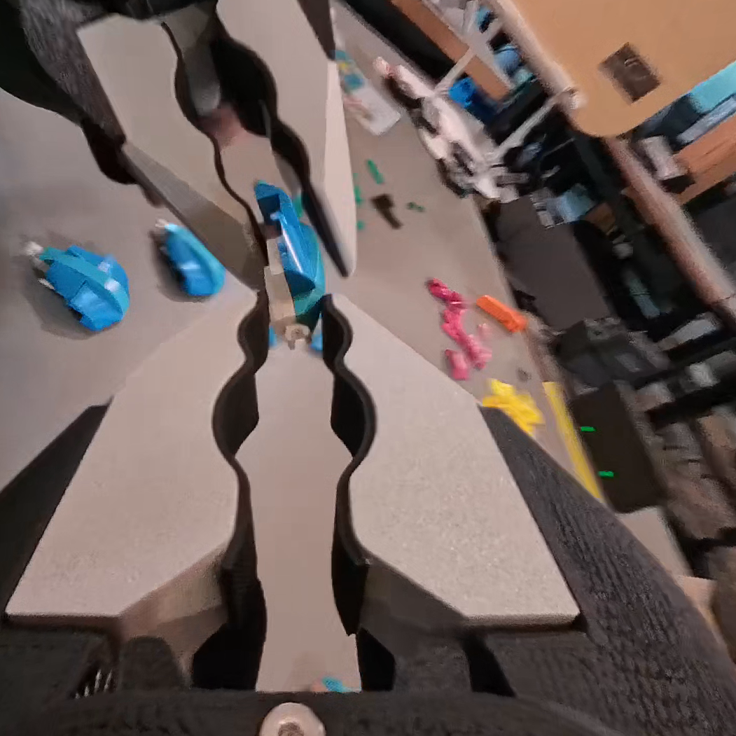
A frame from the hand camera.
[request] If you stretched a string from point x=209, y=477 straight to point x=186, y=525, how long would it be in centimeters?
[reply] 0.9 cm
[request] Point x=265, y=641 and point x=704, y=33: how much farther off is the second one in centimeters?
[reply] 47.7 cm
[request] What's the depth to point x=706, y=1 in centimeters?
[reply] 72.5 cm
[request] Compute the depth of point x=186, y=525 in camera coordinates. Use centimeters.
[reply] 7.3 cm
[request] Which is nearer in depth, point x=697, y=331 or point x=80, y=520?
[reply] Point x=80, y=520
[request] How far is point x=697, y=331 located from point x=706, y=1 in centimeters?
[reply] 232.0 cm
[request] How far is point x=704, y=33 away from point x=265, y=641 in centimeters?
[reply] 83.7 cm
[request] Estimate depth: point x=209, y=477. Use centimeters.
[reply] 8.0 cm
